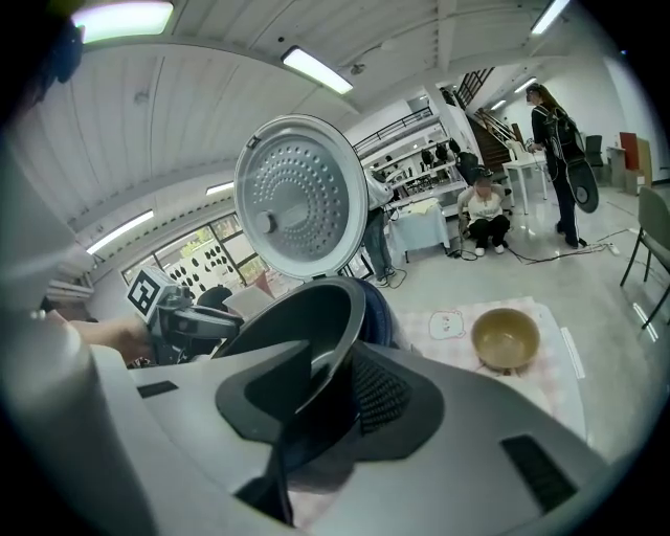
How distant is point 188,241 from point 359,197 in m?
4.823

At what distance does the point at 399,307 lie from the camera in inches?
57.64

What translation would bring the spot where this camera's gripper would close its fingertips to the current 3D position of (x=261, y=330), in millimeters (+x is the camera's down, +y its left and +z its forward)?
(46, 102, 113)

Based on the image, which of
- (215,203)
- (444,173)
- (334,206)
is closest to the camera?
(334,206)

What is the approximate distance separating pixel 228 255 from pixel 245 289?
343.5cm

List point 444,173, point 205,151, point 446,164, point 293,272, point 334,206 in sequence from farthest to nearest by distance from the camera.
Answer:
point 444,173 > point 446,164 > point 205,151 > point 293,272 > point 334,206

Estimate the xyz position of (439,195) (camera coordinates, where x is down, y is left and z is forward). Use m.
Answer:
(-1.272, -1.927, 2.415)

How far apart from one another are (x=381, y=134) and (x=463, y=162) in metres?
2.223

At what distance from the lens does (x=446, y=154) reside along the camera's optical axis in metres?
1.970

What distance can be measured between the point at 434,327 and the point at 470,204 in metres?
1.778

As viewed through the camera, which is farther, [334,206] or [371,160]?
[371,160]

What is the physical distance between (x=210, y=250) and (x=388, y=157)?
495.4 centimetres

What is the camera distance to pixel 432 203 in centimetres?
165.0

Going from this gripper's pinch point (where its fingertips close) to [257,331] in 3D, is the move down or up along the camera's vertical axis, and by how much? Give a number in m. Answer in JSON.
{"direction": "down", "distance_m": 0.047}

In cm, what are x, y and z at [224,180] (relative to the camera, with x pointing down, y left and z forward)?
(-179.2, 228.7, 272.2)

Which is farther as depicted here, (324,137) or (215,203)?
(215,203)

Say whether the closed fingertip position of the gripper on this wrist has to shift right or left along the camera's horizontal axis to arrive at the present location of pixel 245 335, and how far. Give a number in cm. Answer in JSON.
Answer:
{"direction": "left", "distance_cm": 12.4}

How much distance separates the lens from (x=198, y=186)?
2.288 metres

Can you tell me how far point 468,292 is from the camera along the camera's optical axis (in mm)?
1152

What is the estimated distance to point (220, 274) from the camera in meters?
3.747

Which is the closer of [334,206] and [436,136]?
[334,206]

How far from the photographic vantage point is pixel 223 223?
3915mm

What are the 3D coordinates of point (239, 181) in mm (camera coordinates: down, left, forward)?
(-160, 178, 255)

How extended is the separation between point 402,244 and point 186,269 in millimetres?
4738

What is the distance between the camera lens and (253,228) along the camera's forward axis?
0.302 metres

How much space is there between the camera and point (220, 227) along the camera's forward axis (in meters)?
3.849

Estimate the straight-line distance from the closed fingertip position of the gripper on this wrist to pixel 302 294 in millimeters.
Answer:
125
